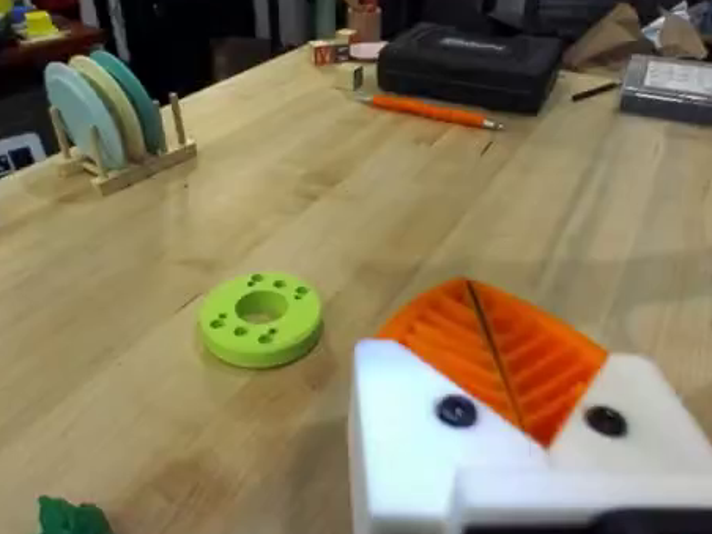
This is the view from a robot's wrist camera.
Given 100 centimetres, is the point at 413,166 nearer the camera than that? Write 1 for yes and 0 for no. 1
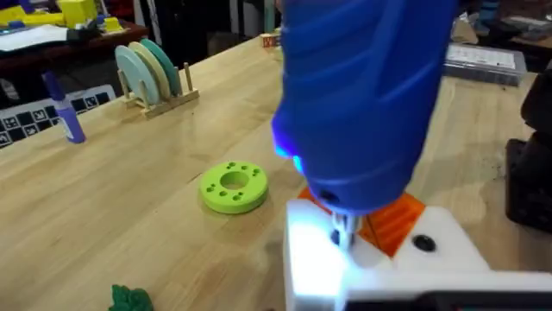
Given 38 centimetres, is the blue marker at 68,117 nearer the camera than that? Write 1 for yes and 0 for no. 0
